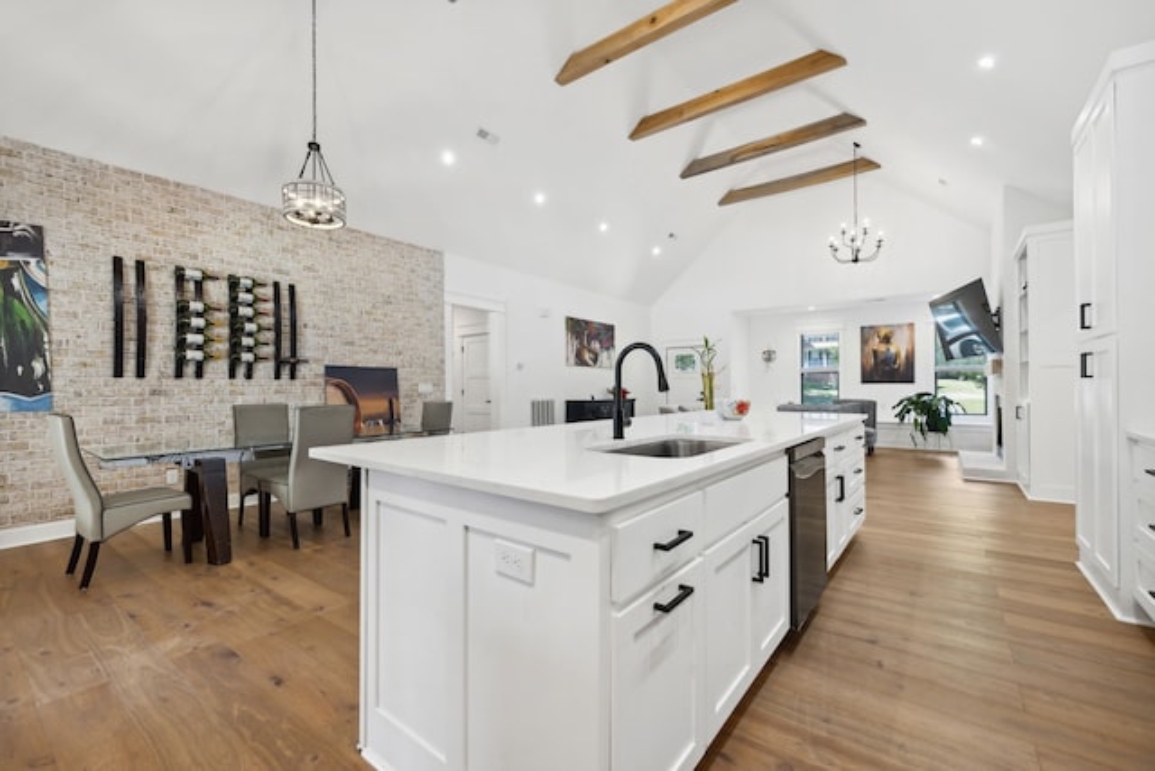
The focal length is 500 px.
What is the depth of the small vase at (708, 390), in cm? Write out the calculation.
Endpoints: (708, 372), (707, 410)
Real size ≈ 23.0 cm
Size in pixels = √((708 - 707)² + (410 - 372)²) = 38 px
Distance from the camera = focal length × real size / size in pixels = 500 × 23.0 / 38 = 302.6 cm
